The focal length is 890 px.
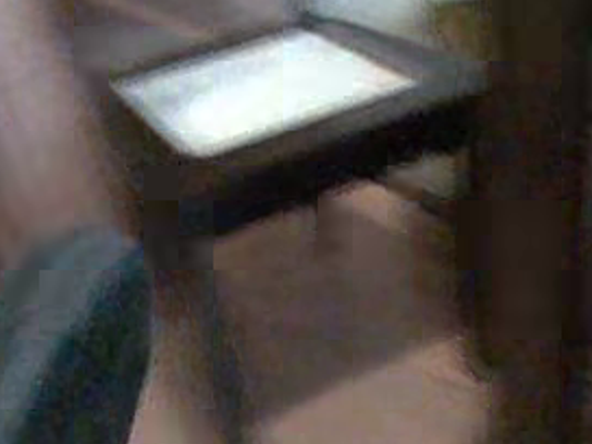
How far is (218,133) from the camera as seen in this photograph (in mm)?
889

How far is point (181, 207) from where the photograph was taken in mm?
807

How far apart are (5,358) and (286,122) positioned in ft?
2.696

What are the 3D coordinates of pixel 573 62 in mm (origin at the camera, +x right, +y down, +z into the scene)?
(155, -89, 482)

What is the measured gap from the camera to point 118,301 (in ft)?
0.292

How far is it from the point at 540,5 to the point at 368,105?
42.7cm

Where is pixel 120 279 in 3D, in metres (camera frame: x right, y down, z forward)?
(-0.017, 0.006, 0.090)

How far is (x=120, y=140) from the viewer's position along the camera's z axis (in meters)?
0.904

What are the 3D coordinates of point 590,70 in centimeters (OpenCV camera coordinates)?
(16.6, -8.5, 48.7)

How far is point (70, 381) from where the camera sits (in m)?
0.076

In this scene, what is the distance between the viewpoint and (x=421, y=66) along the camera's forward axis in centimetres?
96.3

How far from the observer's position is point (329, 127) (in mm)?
871

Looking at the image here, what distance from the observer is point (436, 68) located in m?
0.952

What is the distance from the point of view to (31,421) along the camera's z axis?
0.069 m
